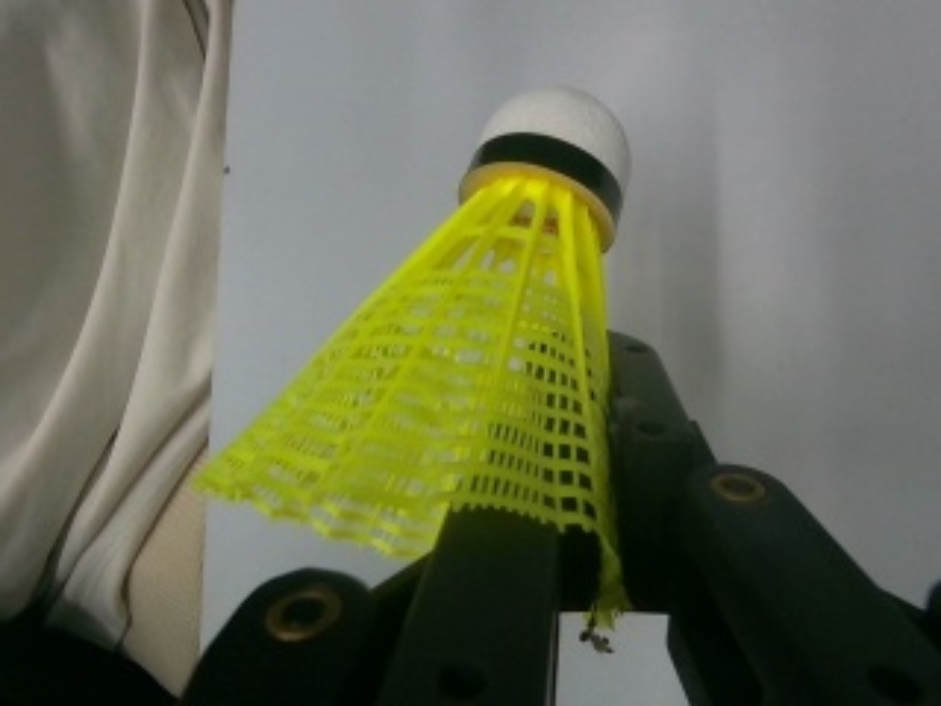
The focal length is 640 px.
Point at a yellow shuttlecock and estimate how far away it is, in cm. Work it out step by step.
Position in the image: (439, 416)
Opposite edges: (408, 554), (558, 89)
Size in the image = sqrt((558 - 408)**2 + (554 - 89)**2) = 489 px
Real size ~ 6.1 cm
Depth = focal length * real size / size in the image = 640 * 6.1 / 489 = 8.0 cm
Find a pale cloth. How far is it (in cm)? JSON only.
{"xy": [63, 98], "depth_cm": 22.0}
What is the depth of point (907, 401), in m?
0.159
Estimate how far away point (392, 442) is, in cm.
7.2
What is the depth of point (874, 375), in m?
0.161
